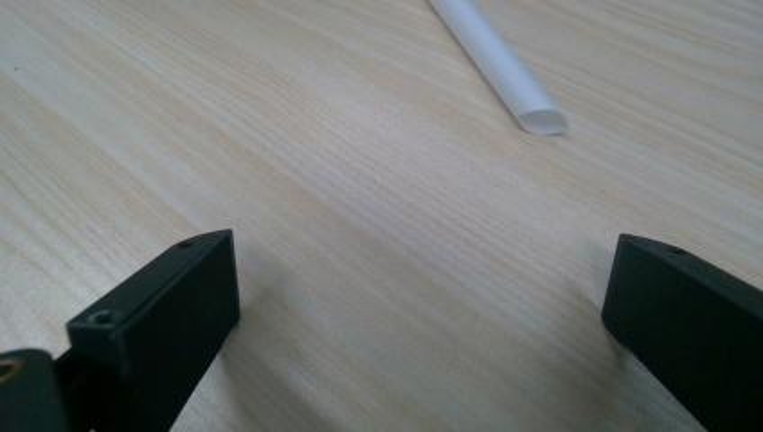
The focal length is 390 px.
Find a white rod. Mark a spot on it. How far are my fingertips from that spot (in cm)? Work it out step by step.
Where the fingertips would meet: at (411, 238), depth ≈ 11.2 cm
White rod: at (517, 87), depth ≈ 12.4 cm
Forward = object depth − fingertip depth = 12.4 − 11.2 = 1.2 cm
Right of the fingertips ≈ 3.5 cm
Down from the fingertips ≈ -4.7 cm
Distance = √(forward² + right² + down²) = √(1.2² + 3.5² + (-4.7)²) = 6.0 cm
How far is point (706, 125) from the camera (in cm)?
12.9
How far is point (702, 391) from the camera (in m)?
0.06
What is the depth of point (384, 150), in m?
0.12
